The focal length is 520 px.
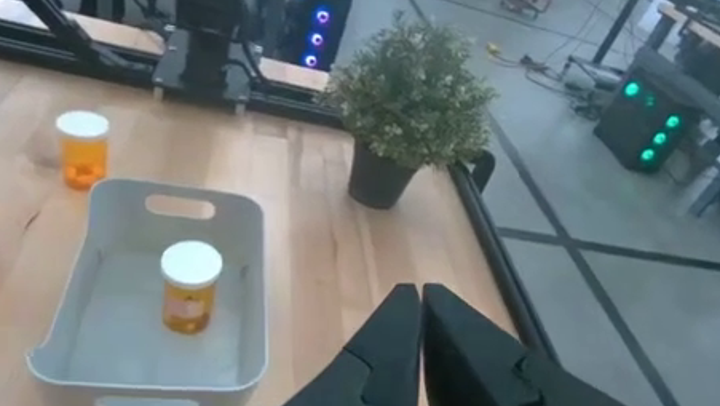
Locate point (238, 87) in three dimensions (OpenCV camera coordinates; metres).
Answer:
(-0.166, -0.158, 0.720)

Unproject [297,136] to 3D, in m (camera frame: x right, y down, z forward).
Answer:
(-0.085, -0.090, 0.717)

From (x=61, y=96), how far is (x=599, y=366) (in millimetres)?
1864

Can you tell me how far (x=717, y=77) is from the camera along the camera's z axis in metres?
3.237

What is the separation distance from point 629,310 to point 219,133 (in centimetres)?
207.1

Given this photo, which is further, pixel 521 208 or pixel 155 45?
pixel 521 208

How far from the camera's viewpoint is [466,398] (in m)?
0.071

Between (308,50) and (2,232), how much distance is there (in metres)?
2.486

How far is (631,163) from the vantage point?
11.108 ft

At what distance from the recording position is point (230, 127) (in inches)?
27.09

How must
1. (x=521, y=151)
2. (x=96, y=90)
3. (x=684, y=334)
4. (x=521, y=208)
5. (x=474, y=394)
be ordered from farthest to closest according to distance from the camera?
1. (x=521, y=151)
2. (x=521, y=208)
3. (x=684, y=334)
4. (x=96, y=90)
5. (x=474, y=394)

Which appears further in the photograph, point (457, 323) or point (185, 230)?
point (185, 230)

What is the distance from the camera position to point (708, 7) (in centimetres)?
357.5

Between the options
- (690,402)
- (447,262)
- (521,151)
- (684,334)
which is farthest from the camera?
(521,151)

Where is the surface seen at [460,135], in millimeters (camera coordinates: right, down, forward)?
(105, -70, 544)

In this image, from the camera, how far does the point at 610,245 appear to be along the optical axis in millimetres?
2536

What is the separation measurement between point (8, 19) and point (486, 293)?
28.19 inches

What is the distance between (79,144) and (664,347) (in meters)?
2.242

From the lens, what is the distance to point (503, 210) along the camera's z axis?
2.479 metres

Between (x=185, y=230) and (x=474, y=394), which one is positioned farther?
(x=185, y=230)

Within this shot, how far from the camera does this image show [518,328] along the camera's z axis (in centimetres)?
53.8

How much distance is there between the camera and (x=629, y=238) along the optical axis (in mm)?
2653

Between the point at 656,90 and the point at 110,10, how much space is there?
3131 millimetres
